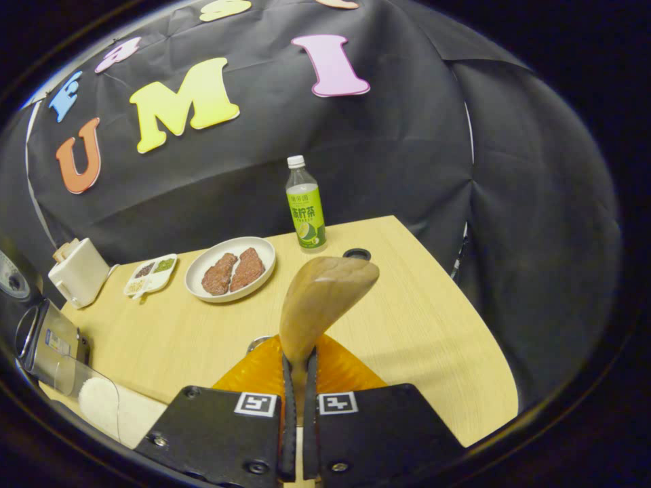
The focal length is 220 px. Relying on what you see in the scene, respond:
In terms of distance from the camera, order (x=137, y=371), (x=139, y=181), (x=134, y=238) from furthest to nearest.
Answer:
(x=134, y=238) > (x=139, y=181) > (x=137, y=371)

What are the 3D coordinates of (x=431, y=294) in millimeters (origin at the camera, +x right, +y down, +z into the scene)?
(169, 87, 304)

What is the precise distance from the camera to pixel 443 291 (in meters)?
0.303

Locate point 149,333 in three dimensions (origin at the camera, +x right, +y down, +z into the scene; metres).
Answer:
(-0.319, 0.193, 0.270)

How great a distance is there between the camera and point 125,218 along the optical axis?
0.501 meters

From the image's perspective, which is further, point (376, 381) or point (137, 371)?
point (137, 371)

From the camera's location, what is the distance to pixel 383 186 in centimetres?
62.6

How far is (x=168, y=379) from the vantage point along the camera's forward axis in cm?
19.6

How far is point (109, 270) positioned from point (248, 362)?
0.776 m

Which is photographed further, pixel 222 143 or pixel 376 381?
pixel 222 143

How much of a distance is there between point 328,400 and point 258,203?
0.601 meters

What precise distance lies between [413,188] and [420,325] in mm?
522

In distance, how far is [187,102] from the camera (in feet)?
1.317

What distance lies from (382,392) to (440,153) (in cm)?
74.0

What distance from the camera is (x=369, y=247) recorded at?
1.423ft

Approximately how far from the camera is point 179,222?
0.566 meters

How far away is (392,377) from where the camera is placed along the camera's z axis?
0.201 m

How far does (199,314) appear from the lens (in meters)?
0.320

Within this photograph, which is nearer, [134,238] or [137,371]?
[137,371]

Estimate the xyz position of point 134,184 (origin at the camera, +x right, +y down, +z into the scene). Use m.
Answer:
(-0.595, -0.226, 0.466)

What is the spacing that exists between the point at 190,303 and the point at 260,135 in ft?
1.648

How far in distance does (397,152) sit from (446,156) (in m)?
0.190

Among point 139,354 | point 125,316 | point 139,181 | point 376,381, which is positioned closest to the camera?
point 376,381
